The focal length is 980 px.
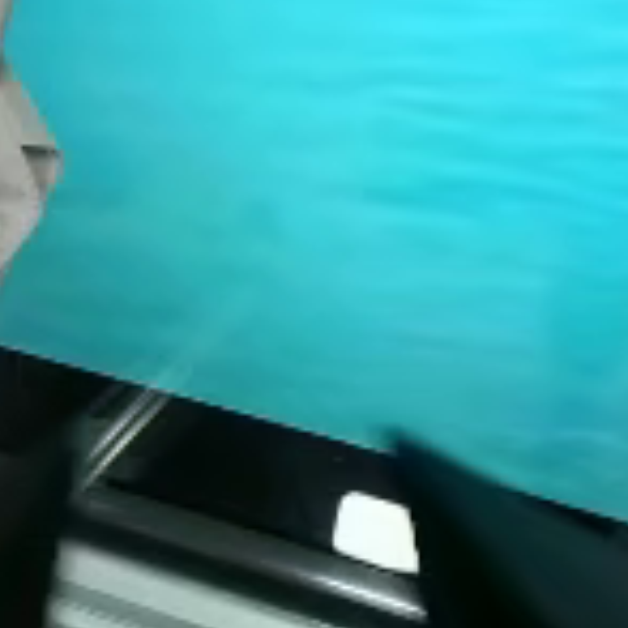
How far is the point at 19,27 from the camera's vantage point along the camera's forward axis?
0.27m

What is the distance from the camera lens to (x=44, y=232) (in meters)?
0.29

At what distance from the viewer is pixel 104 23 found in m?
0.27

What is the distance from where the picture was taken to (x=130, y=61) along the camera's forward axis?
266 millimetres

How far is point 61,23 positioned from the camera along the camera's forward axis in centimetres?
26.8
